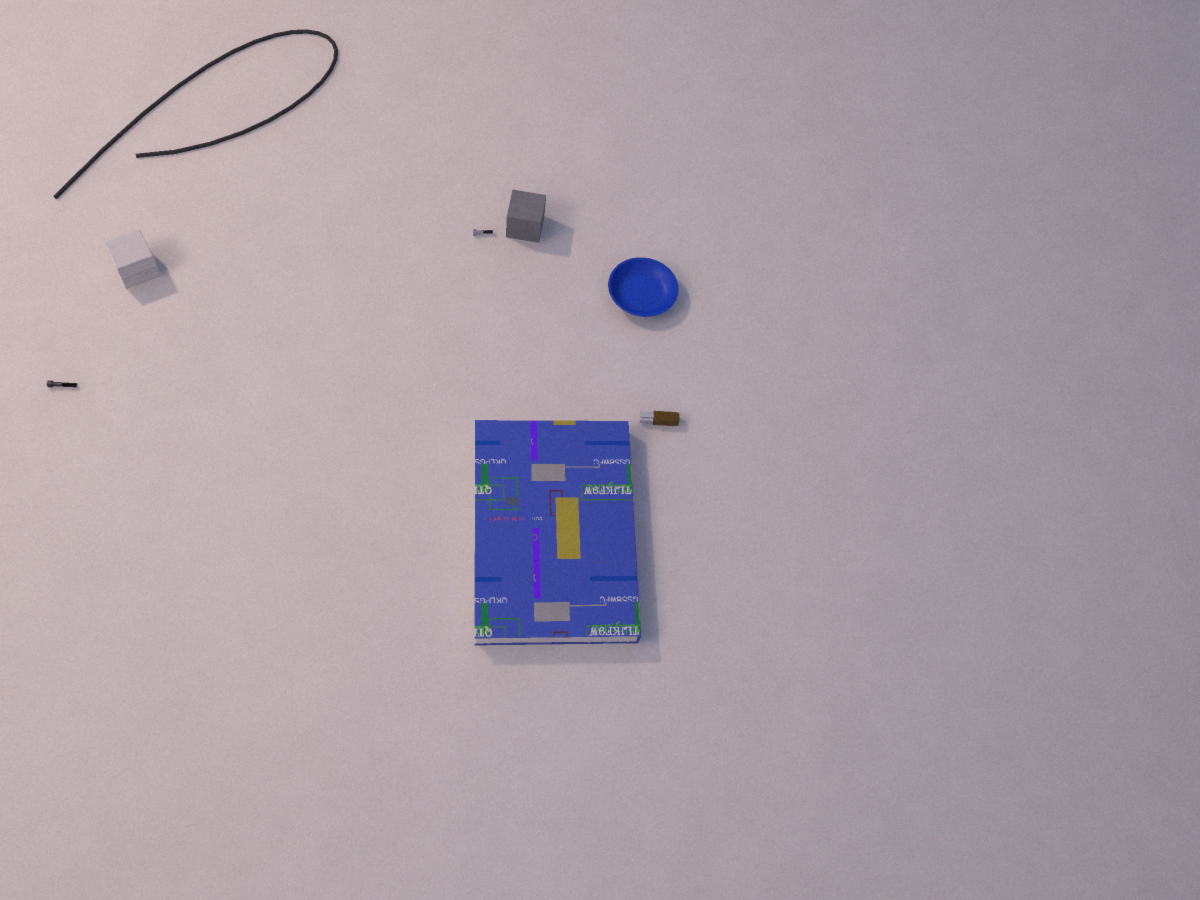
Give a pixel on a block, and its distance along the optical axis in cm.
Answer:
(525, 216), 144.9 cm

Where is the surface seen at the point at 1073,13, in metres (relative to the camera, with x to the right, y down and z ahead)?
(0.675, -0.623, 1.745)

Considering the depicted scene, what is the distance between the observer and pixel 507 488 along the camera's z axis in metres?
1.31

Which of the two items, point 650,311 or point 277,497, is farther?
point 650,311

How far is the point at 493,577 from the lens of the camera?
1.26 m

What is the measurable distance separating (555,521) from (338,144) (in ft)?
1.90

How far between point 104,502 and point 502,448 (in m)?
0.42

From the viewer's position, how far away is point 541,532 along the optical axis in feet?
4.23

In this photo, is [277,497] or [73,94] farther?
[73,94]

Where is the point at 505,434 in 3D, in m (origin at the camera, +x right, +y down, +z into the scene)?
(-0.103, -0.017, 1.338)

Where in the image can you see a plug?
(660, 418)

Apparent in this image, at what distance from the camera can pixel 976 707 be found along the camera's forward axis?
4.182 feet

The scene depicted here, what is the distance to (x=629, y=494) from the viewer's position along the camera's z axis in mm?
1319

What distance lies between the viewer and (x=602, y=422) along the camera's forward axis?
4.446 feet

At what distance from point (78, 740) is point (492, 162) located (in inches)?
32.21

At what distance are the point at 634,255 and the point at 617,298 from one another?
0.242 ft

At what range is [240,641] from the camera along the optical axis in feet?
4.05

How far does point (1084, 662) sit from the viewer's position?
4.291ft

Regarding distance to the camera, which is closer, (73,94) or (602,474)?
(602,474)
